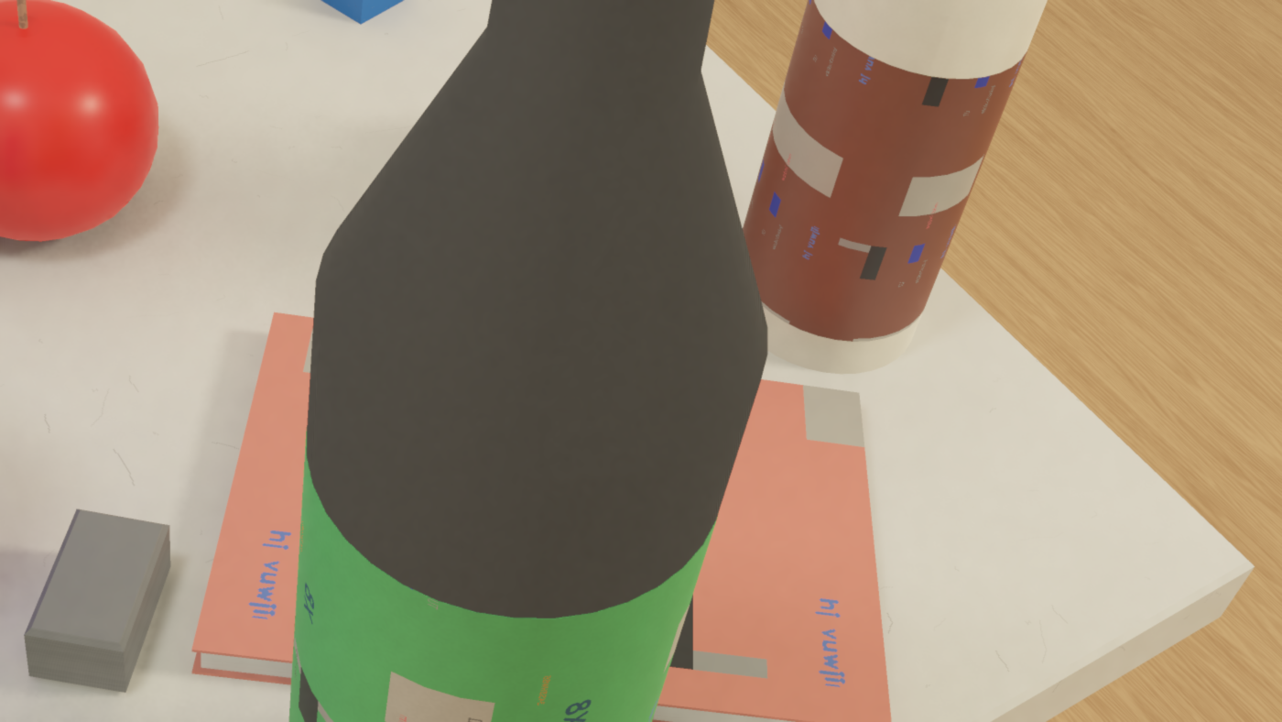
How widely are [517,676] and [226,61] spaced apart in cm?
38.0

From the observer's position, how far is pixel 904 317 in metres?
0.555

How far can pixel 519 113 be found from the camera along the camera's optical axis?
24.6 centimetres

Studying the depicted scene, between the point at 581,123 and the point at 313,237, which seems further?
the point at 313,237

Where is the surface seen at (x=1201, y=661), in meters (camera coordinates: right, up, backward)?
(0.476, -0.254, -1.480)

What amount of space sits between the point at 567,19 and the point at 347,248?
63 millimetres

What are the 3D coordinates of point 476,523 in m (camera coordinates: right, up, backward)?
(-0.026, -0.025, -0.274)

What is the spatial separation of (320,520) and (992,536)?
0.277 m

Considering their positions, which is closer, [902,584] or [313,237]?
[902,584]

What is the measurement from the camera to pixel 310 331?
522 mm

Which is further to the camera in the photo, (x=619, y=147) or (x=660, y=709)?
(x=660, y=709)

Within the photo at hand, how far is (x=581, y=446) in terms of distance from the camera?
264 mm

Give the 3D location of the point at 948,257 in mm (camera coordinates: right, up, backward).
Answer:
(317, 106, -1801)

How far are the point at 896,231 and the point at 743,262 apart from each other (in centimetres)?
25.2

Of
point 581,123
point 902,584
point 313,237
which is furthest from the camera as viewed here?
point 313,237

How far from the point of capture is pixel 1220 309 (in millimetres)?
1820

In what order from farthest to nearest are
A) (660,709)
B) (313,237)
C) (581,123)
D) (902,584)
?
(313,237) > (902,584) > (660,709) > (581,123)

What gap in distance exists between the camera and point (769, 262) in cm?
54.8

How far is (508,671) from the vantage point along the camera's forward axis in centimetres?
30.0

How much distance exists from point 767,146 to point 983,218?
1360 millimetres

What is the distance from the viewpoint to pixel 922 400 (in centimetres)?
56.2

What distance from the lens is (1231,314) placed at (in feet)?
5.961

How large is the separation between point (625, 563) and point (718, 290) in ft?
0.163
